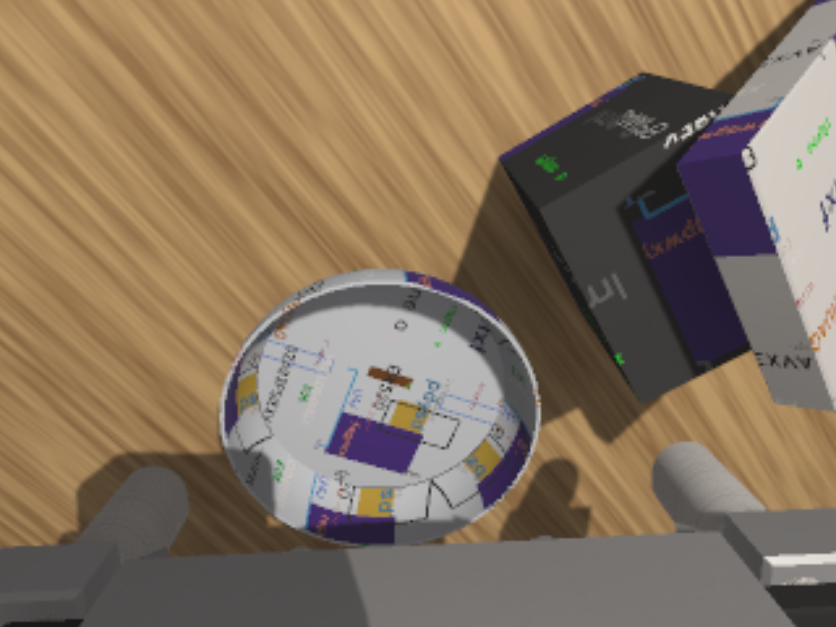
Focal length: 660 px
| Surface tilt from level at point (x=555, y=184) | 89 deg |
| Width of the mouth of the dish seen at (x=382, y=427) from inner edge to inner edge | 8.3cm |
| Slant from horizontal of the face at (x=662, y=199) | 0 deg |
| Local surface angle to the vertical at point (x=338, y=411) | 90 deg |
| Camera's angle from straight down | 25 deg |
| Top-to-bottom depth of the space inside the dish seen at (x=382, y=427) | 1.9cm |
